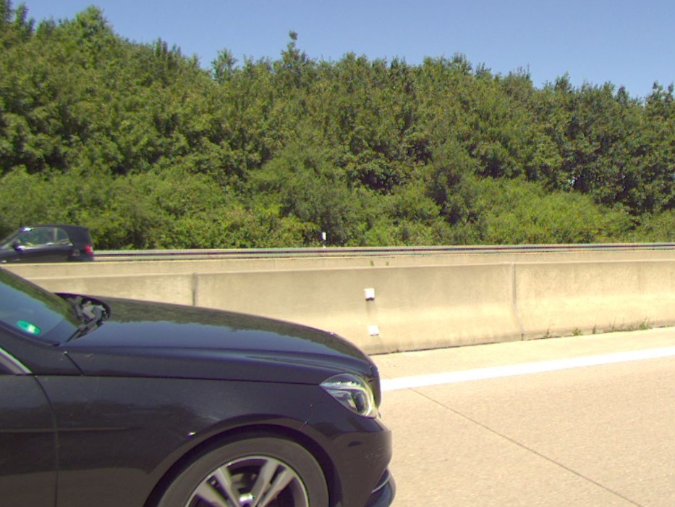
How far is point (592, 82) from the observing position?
64.2 m

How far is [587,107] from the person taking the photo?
62.6 m

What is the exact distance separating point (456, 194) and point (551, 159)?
45.3ft

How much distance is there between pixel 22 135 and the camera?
31209mm

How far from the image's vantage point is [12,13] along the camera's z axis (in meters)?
43.9

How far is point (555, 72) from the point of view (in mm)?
65028

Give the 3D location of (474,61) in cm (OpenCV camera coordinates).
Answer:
(1308, -1759, 6607)

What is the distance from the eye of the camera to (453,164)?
36.4 meters

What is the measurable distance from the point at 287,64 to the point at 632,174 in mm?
33516

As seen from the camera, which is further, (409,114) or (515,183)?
(409,114)

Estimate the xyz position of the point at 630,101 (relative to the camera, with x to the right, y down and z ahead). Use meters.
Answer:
(29.84, -14.88, 68.46)

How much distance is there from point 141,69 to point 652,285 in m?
39.6

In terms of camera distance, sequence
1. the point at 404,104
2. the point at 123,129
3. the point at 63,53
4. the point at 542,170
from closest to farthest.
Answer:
the point at 123,129 < the point at 63,53 < the point at 404,104 < the point at 542,170

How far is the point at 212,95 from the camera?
37554 mm

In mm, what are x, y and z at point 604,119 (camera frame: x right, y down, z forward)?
(24533, -11777, 62090)

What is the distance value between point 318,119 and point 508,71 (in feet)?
90.2

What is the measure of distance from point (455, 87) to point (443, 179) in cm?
1836

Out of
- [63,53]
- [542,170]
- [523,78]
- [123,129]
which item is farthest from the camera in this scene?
[523,78]

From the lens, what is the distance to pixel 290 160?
3462 centimetres

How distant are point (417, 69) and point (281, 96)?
48.6ft

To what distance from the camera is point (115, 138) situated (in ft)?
107

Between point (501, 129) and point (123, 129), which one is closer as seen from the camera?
point (123, 129)

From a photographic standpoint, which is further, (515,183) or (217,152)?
(515,183)
